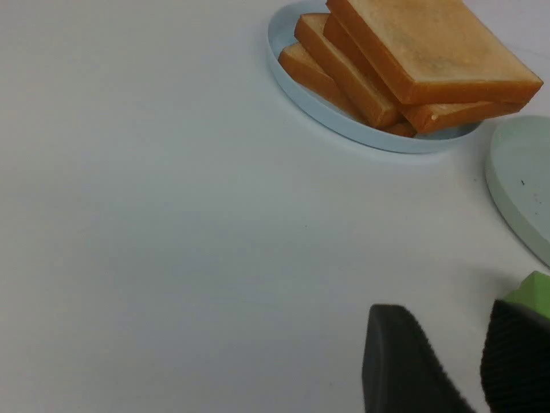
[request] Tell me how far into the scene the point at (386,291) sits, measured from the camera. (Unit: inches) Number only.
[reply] 11.5
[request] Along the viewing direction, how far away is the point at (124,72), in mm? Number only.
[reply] 351
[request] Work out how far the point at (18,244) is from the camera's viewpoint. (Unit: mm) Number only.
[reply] 238
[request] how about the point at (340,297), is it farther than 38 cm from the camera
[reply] No
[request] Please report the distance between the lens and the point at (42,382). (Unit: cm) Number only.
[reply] 20.1
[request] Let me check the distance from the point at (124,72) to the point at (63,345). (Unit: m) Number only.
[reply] 0.204
